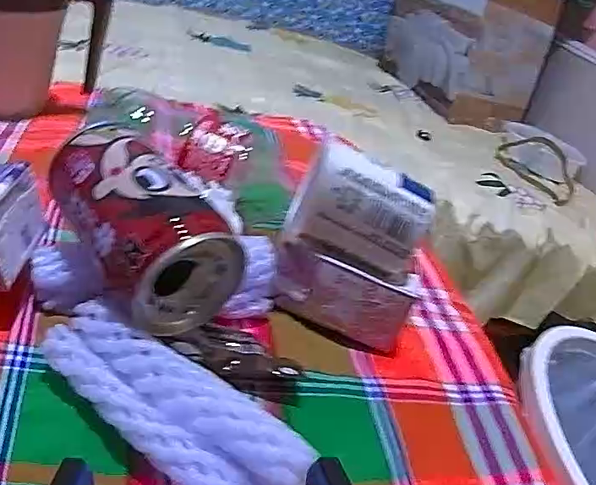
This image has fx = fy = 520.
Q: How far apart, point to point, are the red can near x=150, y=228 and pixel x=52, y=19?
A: 275 mm
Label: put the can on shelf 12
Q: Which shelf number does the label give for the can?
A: The label says shelf 12.
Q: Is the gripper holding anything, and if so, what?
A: It isn't clearly holding anything, though a white braided item lies between its two dark tips.
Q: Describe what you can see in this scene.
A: A bright plaid cloth covers a surface holding a red can with a cartoon face, a thick white braided item, a clear bottle with a red label and small boxes. Behind it is another surface with a pale patterned cover and a cardboard box on it. Part of a white-rimmed container shows at the lower right.
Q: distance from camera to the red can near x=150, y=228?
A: 173 mm
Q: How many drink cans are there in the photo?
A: One can.
